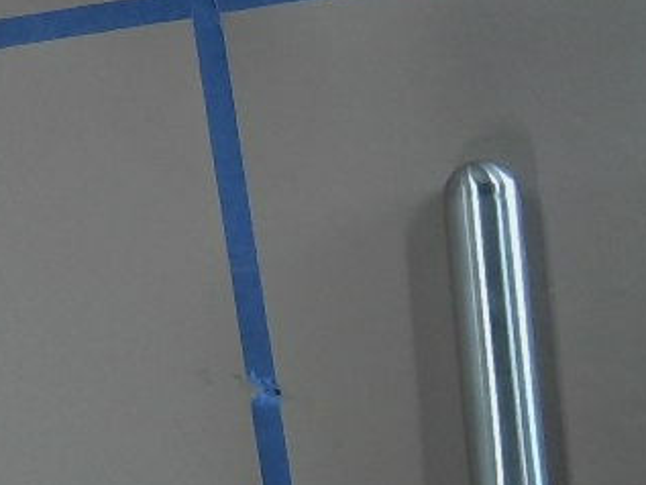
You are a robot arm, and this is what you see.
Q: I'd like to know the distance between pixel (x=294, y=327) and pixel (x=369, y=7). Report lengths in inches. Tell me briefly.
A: The distance is about 4.4 inches.
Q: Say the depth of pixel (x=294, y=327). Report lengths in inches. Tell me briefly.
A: I'd estimate 13.0 inches.
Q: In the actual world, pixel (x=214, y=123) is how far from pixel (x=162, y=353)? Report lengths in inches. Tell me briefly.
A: Roughly 3.2 inches in a straight line.
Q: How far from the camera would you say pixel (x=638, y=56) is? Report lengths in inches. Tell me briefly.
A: Around 13.4 inches.
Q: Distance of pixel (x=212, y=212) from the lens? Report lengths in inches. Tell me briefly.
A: 12.9 inches or so.
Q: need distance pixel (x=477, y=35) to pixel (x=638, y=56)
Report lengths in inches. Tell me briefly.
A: About 2.2 inches, straight-line.
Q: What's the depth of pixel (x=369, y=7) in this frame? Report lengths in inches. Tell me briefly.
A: Around 13.1 inches.
